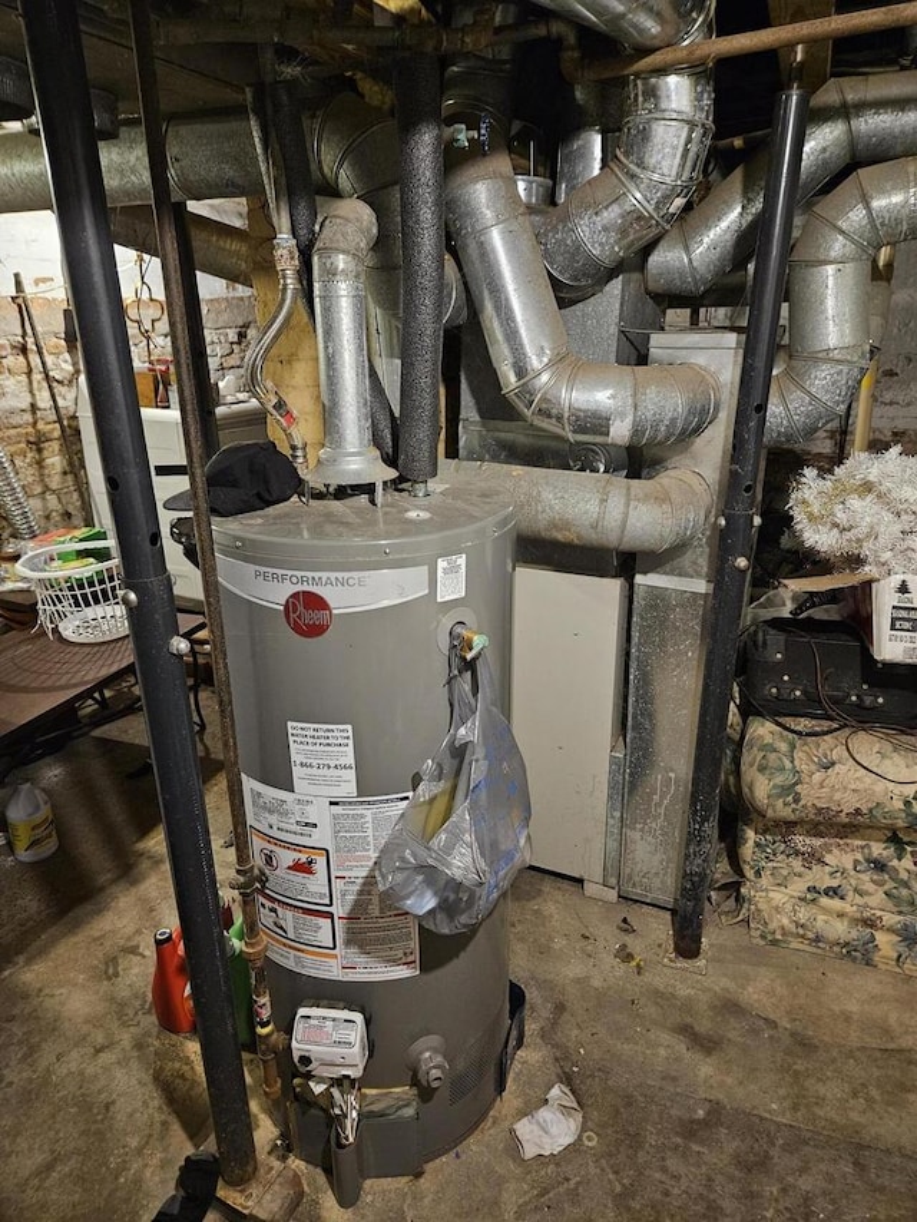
**What's larger, the plastic bag or the insulated pipe wrap at (421, 262)?**
The insulated pipe wrap

**What would the water heater vent pipe at (344, 345) measure tip to tip (m)?**
About 0.44 meters

**Estimate the insulated pipe wrap at (421, 262)'s real width, not how big it looks in the image. Report lengths in m.**
About 0.06 meters

**How long would a straight line from the plastic bag at (462, 815) to the insulated pipe wrap at (421, 262) be (m)?**
About 0.86 meters

